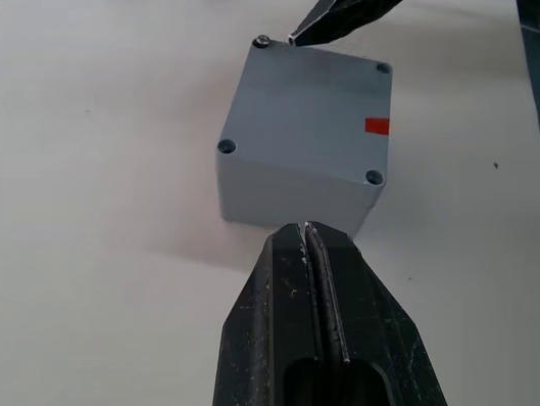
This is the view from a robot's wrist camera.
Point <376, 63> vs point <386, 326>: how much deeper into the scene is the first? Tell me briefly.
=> By about 12.9 cm.
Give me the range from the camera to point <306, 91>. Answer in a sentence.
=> It's 18.0 cm away.
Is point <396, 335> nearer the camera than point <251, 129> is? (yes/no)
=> yes
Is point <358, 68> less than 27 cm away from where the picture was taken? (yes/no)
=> yes
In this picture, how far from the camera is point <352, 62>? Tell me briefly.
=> About 19.1 cm.
